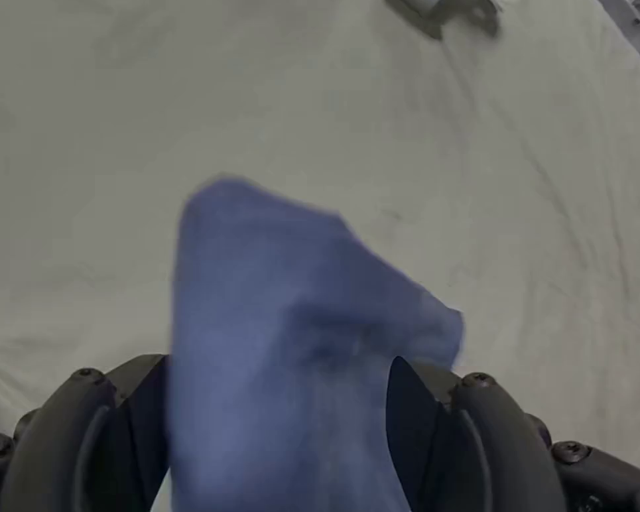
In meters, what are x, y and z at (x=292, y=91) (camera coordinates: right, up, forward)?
(-0.021, 0.132, 0.283)

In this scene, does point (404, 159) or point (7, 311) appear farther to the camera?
point (404, 159)

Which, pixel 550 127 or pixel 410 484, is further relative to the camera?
pixel 550 127

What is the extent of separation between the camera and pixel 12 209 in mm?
202

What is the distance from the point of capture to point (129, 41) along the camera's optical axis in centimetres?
24.3

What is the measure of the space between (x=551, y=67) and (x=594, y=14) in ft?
1.416

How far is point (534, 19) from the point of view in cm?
44.4

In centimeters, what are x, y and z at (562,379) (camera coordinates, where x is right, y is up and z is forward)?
(25.0, -13.6, 33.3)

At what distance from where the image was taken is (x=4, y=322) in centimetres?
19.2

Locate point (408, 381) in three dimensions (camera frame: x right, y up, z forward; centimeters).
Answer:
(2.8, -3.9, 11.3)

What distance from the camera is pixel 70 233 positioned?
0.216 metres

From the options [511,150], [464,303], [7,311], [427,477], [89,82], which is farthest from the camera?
[511,150]

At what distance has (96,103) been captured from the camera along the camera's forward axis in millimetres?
230

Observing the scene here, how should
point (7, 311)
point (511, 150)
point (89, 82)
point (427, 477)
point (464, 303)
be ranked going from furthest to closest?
1. point (511, 150)
2. point (464, 303)
3. point (89, 82)
4. point (7, 311)
5. point (427, 477)

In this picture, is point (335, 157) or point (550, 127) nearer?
point (335, 157)

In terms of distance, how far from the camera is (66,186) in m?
0.218

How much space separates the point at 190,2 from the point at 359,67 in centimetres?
16.4

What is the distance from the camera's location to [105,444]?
0.070 meters

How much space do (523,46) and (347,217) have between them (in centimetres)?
38.0

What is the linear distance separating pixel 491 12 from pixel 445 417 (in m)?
0.516

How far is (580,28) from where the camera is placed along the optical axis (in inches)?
20.42

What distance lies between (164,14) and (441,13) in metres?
0.307

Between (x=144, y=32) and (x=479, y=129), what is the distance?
1.071 feet
